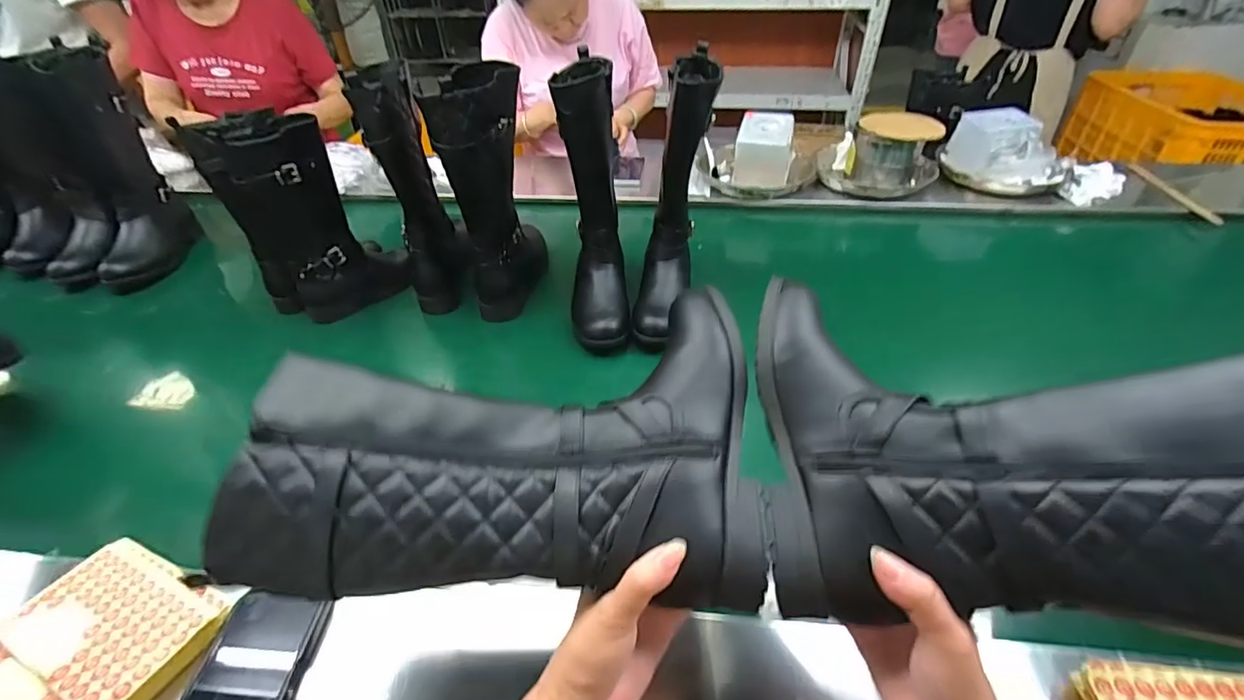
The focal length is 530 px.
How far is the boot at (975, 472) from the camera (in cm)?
33.4
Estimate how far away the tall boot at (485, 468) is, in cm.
38.5
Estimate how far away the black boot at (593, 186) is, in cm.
75.2
